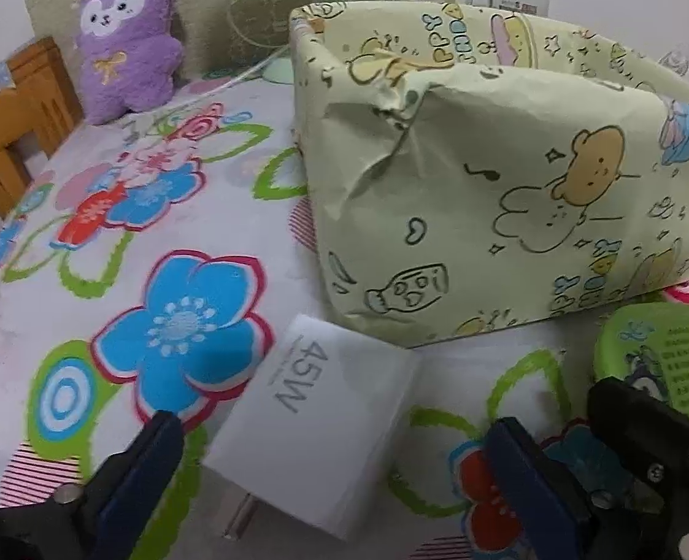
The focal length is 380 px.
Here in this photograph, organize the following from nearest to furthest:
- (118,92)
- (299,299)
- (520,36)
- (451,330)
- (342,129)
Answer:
(342,129)
(451,330)
(299,299)
(520,36)
(118,92)

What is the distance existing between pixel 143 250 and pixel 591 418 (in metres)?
0.218

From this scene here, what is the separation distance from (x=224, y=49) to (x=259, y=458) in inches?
20.32

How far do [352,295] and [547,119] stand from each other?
0.068 m

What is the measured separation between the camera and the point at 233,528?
0.095 meters

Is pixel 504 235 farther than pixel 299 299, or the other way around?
pixel 299 299

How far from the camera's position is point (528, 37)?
18.0 cm

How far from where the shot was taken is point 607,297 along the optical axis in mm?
130

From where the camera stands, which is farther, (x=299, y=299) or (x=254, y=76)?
(x=254, y=76)

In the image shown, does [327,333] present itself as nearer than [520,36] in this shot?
Yes

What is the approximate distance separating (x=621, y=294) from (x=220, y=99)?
380 mm

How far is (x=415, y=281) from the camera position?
0.102 meters

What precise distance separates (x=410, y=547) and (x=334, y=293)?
80 millimetres

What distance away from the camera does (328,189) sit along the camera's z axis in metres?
0.082

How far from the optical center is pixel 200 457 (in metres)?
0.112

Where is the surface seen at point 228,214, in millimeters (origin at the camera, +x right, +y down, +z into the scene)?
(-64, -37, 201)

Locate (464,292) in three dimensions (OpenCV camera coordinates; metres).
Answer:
(0.036, 0.003, 0.110)

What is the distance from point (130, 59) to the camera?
0.317 metres

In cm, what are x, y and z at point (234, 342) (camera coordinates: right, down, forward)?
(-4.4, 2.5, 14.4)

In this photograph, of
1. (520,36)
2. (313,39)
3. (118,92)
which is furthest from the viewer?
(118,92)

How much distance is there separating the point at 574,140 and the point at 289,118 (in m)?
0.254

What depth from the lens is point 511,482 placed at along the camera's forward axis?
0.283 feet

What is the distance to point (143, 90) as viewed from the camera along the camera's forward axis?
34.5 centimetres
